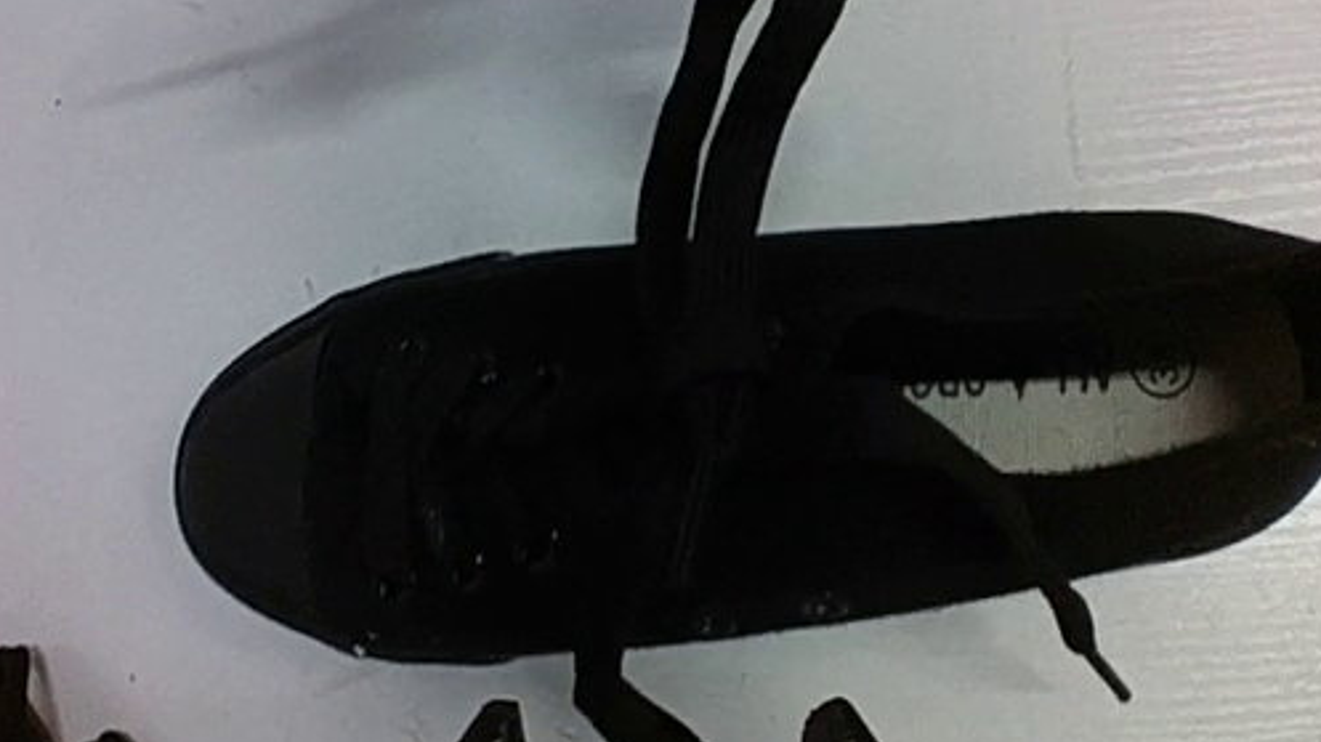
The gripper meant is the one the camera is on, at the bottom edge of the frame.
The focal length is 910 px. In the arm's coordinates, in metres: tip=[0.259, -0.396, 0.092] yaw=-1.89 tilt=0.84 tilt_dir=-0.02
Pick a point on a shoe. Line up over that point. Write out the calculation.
Shoe: pixel (588, 416)
Spot straight below the gripper: (818, 665)
Gap right in the picture ≈ -0.032 m
Gap up in the picture ≈ 0.048 m
Picture right, in the arm's axes = (cos(yaw), sin(yaw)) = (cos(-1.89), sin(-1.89)) = (-0.314, -0.949)
Picture up, in the arm's axes = (-sin(yaw), cos(yaw)) = (0.949, -0.314)
Move = gap right × picture right + gap up × picture up = -0.032 × (-0.314, -0.949) + 0.048 × (0.949, -0.314) = (0.056, 0.015) m
Target = tip + move = (0.259, -0.396) + (0.056, 0.015) = (0.315, -0.381) m
Distance to move = √(0.056² + 0.015²) = 0.058 m
Lined up before the move (within 0.02 m)? 0.058 ≥ 0.02, so no
